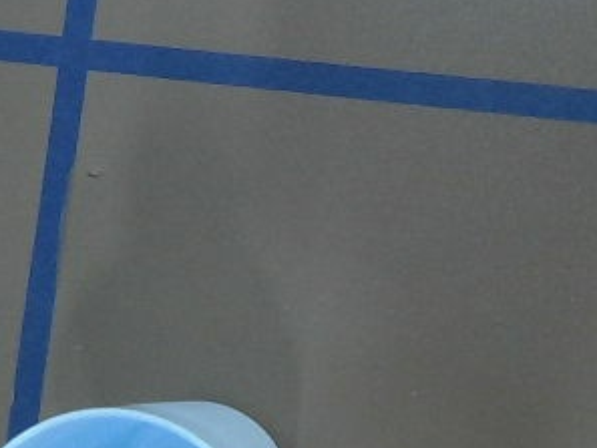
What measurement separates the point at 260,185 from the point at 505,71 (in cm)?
8.3

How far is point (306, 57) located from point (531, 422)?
0.433 ft

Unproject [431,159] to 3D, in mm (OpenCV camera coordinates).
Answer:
(41, -20, 286)

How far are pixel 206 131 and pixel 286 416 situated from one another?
94 mm

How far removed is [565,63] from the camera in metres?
0.28

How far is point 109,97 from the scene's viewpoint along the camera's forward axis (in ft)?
0.99

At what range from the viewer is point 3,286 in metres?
0.30

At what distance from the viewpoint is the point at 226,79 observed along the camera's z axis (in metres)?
0.30

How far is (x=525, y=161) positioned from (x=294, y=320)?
0.09 metres

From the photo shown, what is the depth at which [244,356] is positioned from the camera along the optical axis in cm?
29.2

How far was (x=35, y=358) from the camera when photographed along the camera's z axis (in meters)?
0.30

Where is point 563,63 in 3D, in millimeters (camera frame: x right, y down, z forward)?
(80, -49, 282)

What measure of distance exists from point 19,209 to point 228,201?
0.228ft

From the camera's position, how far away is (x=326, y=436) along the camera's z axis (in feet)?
0.94

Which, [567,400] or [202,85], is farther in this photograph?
[202,85]

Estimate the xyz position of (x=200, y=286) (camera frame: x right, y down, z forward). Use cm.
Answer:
(-3.1, 2.0, 29.5)

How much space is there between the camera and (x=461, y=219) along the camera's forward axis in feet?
0.93

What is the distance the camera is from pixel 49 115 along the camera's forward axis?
1.001ft
